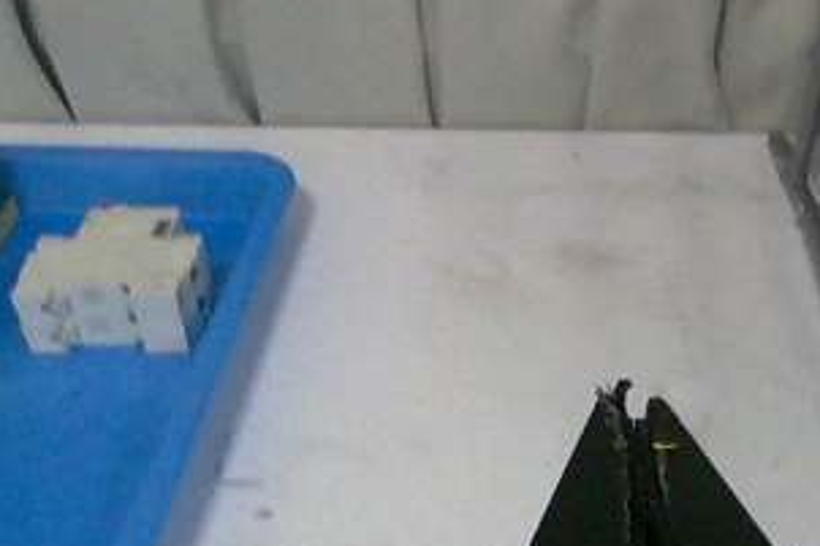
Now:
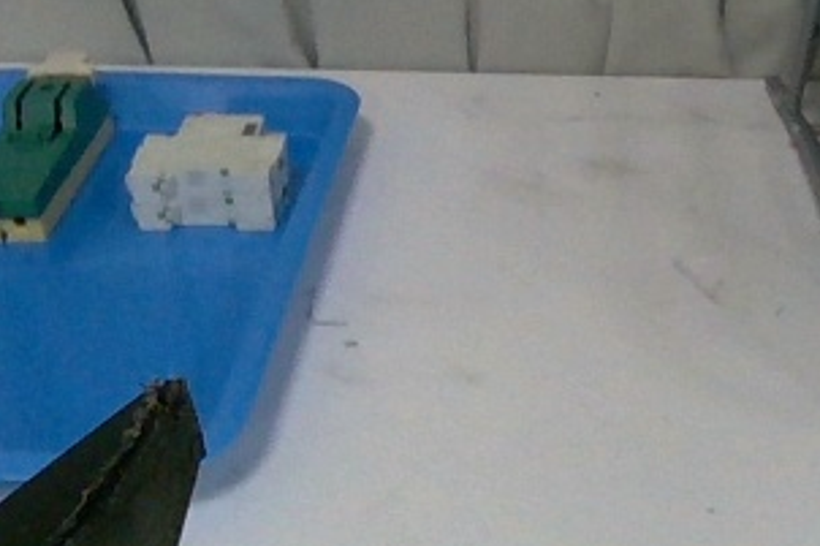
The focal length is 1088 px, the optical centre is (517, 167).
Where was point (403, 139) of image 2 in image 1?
[347, 221]
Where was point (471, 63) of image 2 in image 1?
[432, 118]
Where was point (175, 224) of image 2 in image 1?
[72, 345]
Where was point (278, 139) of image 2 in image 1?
[191, 243]
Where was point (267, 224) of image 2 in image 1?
[178, 344]
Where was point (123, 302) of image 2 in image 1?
[1, 455]
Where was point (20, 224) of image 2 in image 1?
out of view
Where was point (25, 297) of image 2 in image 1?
out of view
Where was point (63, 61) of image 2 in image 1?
out of view
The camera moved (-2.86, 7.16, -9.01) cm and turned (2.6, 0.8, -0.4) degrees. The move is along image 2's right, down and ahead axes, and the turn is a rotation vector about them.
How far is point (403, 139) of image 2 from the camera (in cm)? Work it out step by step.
Match in image 1: (347, 221)
Lens distortion: small
Corrected for the turn = (347, 221) rotated by (-2.6, -0.8, 0.4) degrees = (330, 270)
Disparity in y = 270 − 139 = 131 px
Pixels from centre = 270 − 167 = 103 px
Depth = (focal length × move down − pixels from centre × move ahead) / disparity = (1088 × 7.16 − 103 × (-9.01)) / 131 = (7790.08 − (-928.03)) / 131 = 8718.11 / 131 = 66.6 cm
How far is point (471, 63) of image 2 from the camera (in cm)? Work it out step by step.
Match in image 1: (432, 118)
Lens distortion: small
Corrected for the turn = (432, 118) rotated by (-2.6, -0.8, 0.4) degrees = (417, 167)
Disparity in y = 167 − 63 = 104 px
Pixels from centre = 167 − 167 = 0 px
Depth = (focal length × move down − pixels from centre × move ahead) / disparity = (1088 × 7.16 − 0 × (-9.01)) / 104 = (7790.08 − 0) / 104 = 7790.08 / 104 = 74.9 cm
